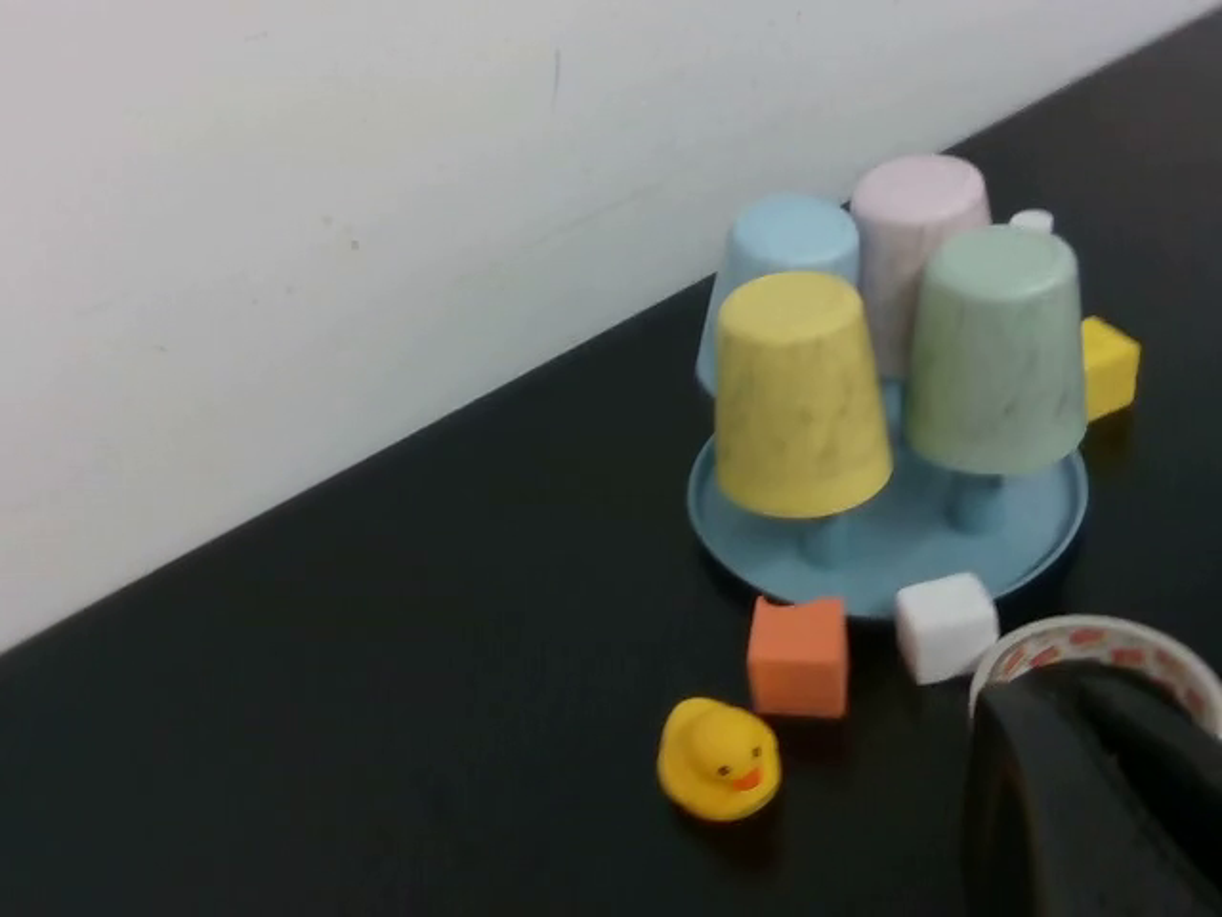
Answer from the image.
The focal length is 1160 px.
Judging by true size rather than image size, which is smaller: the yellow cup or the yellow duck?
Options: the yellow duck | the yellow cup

the yellow duck

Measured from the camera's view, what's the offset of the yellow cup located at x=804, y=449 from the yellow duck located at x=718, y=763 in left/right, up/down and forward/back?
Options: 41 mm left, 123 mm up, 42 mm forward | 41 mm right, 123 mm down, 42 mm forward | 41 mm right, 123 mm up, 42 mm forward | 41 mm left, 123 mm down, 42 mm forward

41 mm right, 123 mm up, 42 mm forward

